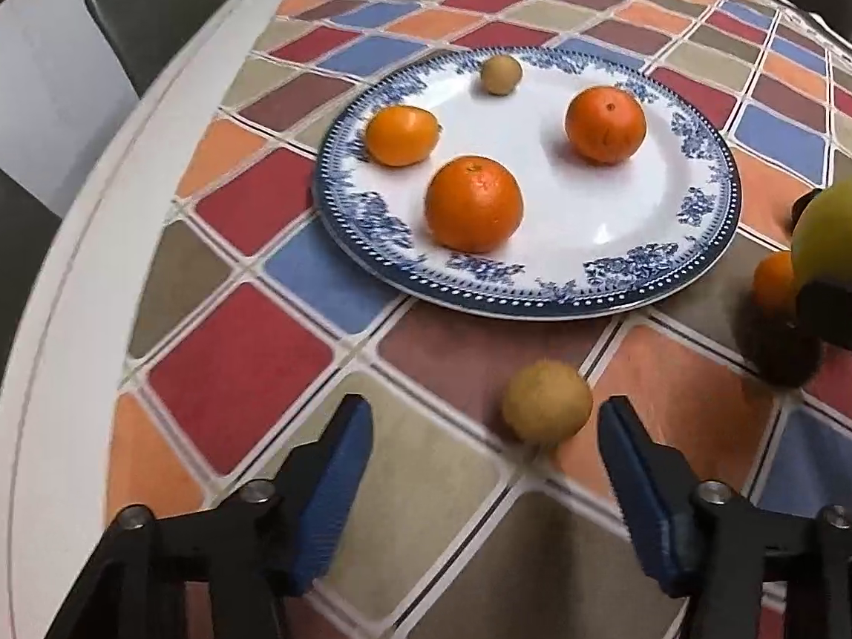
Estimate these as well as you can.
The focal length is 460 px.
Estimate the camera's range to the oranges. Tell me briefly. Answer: It's about 168 millimetres away.
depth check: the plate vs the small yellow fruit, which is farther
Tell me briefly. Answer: It's the plate.
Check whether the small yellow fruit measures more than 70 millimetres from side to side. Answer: No
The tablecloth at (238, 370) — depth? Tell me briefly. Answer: The camera is 161 millimetres from the tablecloth.
